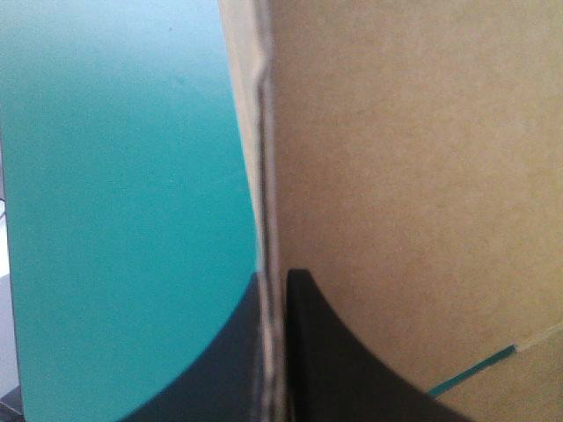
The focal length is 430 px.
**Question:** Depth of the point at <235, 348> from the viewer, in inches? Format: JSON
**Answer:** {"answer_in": 3.1}

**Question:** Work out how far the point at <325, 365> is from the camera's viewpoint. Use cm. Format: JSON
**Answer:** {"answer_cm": 7.3}

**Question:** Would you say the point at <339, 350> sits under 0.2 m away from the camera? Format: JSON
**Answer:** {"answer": true}

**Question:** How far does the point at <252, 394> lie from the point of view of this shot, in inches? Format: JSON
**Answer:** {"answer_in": 2.6}

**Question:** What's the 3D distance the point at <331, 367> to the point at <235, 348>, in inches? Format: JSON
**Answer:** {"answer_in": 0.7}

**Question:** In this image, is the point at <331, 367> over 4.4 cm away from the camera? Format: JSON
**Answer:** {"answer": true}

